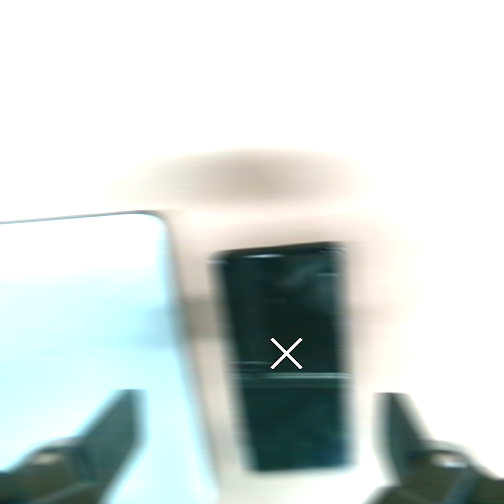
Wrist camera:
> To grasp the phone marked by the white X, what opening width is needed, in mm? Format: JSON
{"value_mm": 66}
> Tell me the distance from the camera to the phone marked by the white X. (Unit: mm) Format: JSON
{"value_mm": 237}
